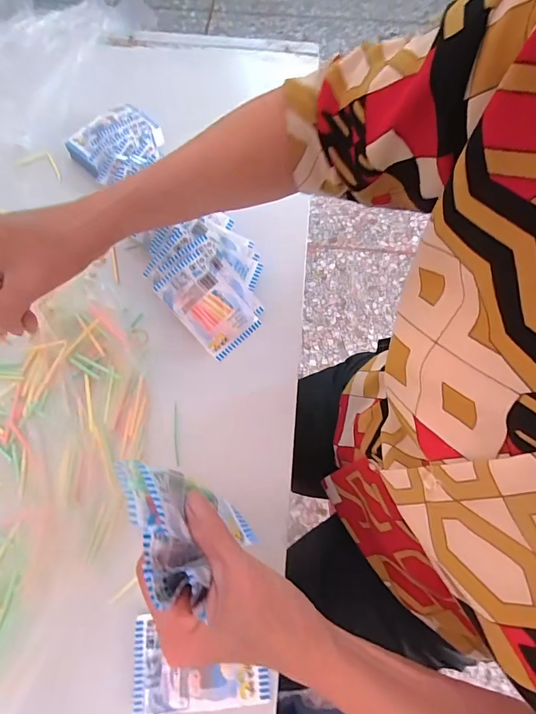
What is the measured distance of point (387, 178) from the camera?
0.316 m

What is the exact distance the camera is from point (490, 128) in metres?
0.193

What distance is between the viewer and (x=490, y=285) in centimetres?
21.7

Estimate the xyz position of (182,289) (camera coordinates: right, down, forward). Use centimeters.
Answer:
(-9.0, -7.0, 42.8)

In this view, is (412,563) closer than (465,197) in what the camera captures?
No

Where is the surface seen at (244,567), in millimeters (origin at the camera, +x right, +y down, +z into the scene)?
(-14, 127, 241)

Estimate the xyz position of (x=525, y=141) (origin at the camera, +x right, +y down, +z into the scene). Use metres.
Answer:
(0.115, -0.096, 0.185)

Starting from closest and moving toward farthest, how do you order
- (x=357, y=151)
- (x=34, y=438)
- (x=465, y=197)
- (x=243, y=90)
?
(x=465, y=197) < (x=357, y=151) < (x=34, y=438) < (x=243, y=90)

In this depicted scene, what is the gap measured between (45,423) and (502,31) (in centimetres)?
43.7

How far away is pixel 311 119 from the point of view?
32.0 cm

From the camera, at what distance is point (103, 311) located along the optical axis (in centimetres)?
43.0

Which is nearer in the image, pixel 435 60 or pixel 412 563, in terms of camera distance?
pixel 435 60

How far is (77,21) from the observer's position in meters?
0.612

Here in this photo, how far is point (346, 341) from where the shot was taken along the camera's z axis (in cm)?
122.8

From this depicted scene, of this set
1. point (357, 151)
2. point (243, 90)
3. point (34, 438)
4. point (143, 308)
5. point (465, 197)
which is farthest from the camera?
point (243, 90)

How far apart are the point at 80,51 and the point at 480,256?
2.305 feet

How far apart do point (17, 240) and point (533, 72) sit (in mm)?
301

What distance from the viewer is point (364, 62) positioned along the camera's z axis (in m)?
0.300

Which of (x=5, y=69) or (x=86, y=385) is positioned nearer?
(x=86, y=385)

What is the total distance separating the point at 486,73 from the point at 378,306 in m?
1.107

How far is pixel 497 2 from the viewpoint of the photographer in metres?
0.209

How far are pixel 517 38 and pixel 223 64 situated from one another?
610 mm

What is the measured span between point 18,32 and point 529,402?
772 mm
